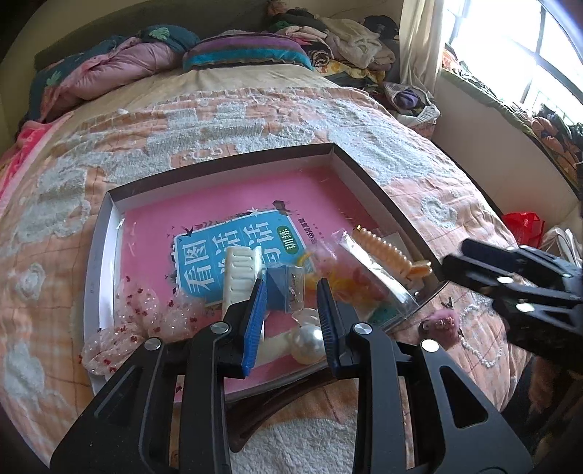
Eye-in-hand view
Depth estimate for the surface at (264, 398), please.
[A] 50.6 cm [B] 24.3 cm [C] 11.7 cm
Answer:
C
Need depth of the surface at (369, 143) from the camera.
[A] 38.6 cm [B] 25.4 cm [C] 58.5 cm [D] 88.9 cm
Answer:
A
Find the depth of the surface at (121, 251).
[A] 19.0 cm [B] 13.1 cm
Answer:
A
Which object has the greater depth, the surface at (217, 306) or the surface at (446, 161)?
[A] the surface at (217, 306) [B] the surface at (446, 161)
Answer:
B
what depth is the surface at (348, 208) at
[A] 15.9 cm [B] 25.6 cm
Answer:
B
